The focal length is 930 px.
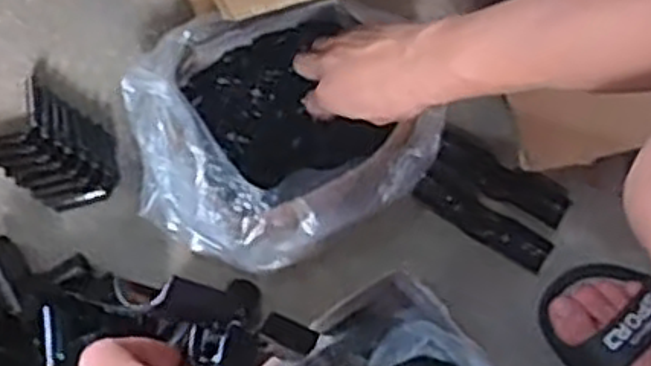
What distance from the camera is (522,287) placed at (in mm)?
838

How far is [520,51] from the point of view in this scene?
589 millimetres

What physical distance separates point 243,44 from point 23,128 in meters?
0.221

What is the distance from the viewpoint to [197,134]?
29.00 inches

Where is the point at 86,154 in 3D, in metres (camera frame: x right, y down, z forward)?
(-0.218, -0.026, 0.842)

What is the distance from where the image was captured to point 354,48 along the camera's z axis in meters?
0.703

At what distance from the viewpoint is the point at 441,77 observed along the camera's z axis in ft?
2.117

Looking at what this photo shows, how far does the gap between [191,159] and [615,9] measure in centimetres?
35.6

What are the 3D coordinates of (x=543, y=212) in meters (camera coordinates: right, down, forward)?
(0.196, 0.026, 0.851)

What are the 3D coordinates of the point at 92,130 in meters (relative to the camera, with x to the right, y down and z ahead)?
(-0.218, -0.050, 0.860)

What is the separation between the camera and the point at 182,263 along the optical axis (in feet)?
2.750

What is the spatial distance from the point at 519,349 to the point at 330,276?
0.175 meters

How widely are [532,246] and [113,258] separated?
378 millimetres

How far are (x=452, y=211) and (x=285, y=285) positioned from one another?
0.165m

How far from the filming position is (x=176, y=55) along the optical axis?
77.9 centimetres

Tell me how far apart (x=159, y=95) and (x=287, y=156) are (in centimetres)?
16.0

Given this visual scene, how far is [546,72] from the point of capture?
0.579 metres

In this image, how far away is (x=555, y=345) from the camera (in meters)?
0.809
